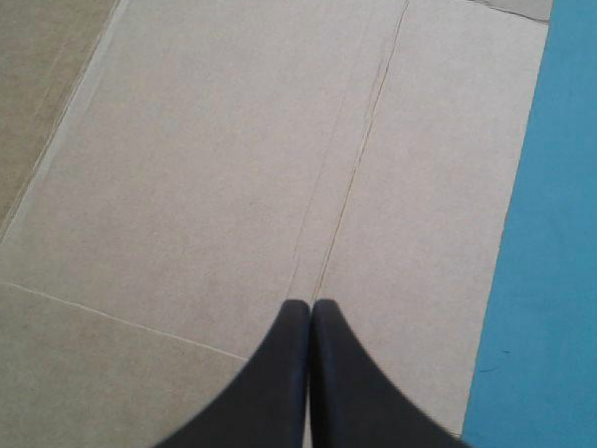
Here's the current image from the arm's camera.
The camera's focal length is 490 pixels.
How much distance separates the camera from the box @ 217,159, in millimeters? 310
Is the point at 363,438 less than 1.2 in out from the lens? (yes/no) No
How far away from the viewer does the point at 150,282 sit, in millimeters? 290
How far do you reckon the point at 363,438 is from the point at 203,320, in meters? 0.229
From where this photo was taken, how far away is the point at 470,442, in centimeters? 27.7
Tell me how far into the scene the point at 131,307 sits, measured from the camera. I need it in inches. 11.3
